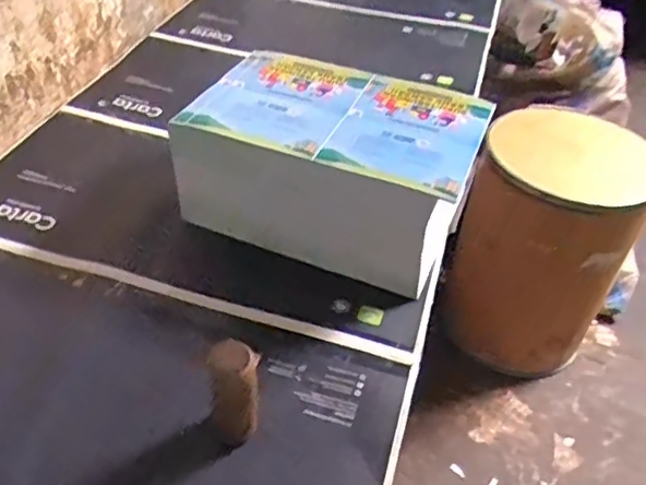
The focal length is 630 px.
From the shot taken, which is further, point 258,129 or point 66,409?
point 258,129

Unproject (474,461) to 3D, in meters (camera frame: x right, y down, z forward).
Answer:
(0.335, 0.485, 1.414)

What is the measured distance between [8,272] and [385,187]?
0.424 metres

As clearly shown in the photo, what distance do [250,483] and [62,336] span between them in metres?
0.249

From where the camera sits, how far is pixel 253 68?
31.44 inches

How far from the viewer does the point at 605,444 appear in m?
1.477

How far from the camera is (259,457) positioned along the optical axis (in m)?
0.553

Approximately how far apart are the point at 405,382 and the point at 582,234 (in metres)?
0.913

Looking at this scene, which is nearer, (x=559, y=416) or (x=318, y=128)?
(x=318, y=128)

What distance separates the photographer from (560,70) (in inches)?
61.28

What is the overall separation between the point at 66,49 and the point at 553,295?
1.257 meters

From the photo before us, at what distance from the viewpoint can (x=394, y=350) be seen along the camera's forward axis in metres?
0.650

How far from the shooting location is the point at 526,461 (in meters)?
1.419

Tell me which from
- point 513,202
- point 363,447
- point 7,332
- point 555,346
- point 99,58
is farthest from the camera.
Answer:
point 555,346

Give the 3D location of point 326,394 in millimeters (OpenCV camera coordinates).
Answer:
(4, 147, 610)

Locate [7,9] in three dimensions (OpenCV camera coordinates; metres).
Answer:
(-0.427, -0.315, 0.835)

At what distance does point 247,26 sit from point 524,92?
0.737 m

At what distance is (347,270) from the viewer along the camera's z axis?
0.729m

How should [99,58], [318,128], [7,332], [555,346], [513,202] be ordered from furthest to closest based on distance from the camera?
[555,346] > [513,202] > [99,58] > [318,128] > [7,332]

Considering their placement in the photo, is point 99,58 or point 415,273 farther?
point 99,58

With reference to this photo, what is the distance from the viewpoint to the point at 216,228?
767 millimetres

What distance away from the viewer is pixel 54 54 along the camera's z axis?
949mm

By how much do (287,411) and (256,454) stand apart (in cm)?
5.6
